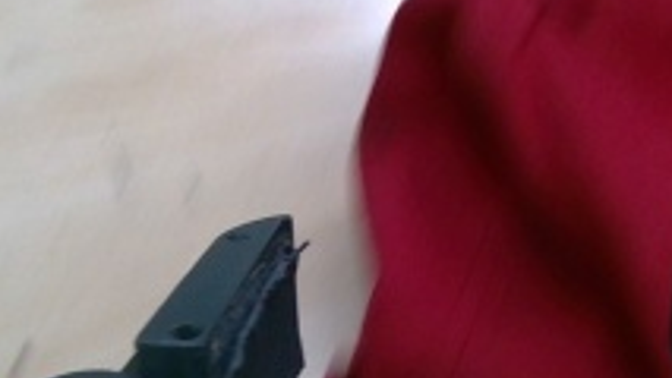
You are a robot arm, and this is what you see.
How far is the cap @ (566, 322) from where the picture was taken? Measure in cm. Just the number. 19.9
How far does the camera sit from the spot at pixel (490, 203)? Measure in cm. Just the number. 22.6
How far is the spot at pixel (55, 108) from me, looking through this camera? Measure in cm. Just the number. 27.1
